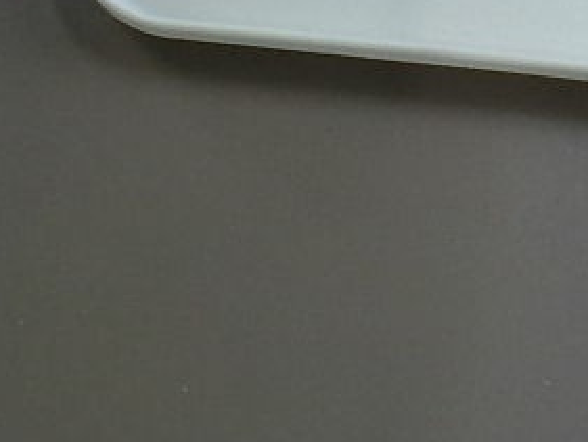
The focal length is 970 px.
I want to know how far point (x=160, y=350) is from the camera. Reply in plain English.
The depth of point (x=160, y=350) is 26.5 centimeters.

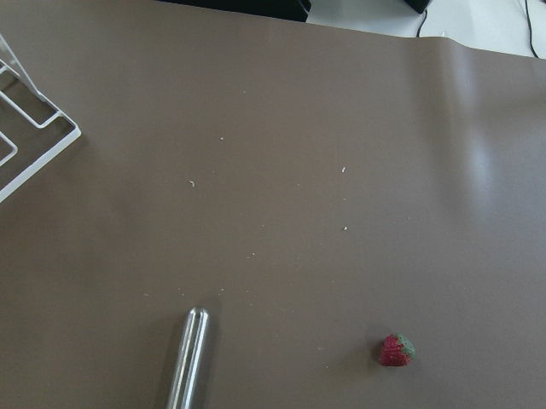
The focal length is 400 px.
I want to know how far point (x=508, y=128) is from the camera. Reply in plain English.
The depth of point (x=508, y=128) is 53.4 centimeters.

